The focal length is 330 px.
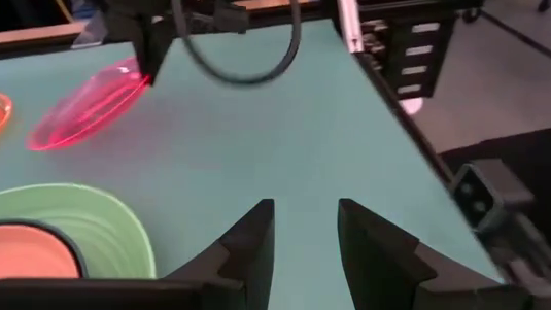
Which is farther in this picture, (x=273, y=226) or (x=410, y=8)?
(x=410, y=8)

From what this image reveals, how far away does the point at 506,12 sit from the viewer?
2432 mm

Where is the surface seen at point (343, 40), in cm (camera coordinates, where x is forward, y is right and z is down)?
(52.4, 10.7, -18.0)

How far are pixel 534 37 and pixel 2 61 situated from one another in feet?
8.979

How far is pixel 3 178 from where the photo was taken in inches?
14.08

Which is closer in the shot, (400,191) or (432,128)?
(400,191)

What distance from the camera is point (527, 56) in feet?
6.618

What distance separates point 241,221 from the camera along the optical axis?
0.282ft

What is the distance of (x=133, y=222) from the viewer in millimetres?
259

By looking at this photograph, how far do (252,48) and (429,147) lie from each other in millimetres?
310

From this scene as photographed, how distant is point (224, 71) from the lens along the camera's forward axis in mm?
482

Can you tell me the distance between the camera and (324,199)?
1.018 feet

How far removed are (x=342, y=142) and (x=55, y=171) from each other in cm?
31.6

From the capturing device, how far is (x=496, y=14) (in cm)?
241.6

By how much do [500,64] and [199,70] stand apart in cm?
212.2

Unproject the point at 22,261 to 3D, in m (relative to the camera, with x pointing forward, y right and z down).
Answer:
(0.255, -0.197, 0.082)

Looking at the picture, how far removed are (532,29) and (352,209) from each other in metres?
2.866

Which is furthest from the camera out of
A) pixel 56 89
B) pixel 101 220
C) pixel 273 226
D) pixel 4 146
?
pixel 56 89

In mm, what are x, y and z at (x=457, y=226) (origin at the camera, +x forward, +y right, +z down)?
(281, 154, 60)

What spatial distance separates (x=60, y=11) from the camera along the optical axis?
200.6 centimetres

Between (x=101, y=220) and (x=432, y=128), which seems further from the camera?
(x=432, y=128)

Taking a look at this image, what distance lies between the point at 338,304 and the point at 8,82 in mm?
569

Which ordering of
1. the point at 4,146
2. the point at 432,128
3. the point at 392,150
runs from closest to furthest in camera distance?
the point at 392,150 < the point at 4,146 < the point at 432,128
